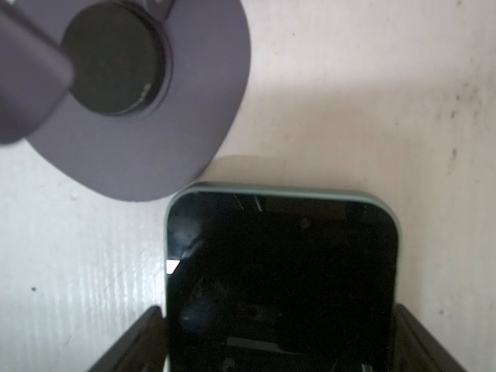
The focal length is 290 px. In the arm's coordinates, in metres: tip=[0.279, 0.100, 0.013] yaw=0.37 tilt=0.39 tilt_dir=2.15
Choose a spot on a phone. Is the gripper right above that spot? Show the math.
Phone: at (281, 307)
Where the gripper would land: (274, 321)
Offset right in the picture ~ 0.002 m
Offset up in the picture ~ 0.005 m
Picture right, in the arm's axes = (cos(yaw), sin(yaw)) = (cos(0.37), sin(0.37)) = (0.932, 0.362)
Picture up, in the arm's axes = (-sin(yaw), cos(yaw)) = (-0.362, 0.932)
Move = offset right * picture right + offset up * picture up = 0.002 * (0.932, 0.362) + 0.005 * (-0.362, 0.932) = (0.000, 0.005) m
New position = tip + move = (0.279, 0.100) + (0.000, 0.005) = (0.279, 0.105) m
Length of the move = sqrt(0.000**2 + 0.005**2) = 0.005 m
Lined up (within 0.02 m)? 0.005 < 0.02, so yes
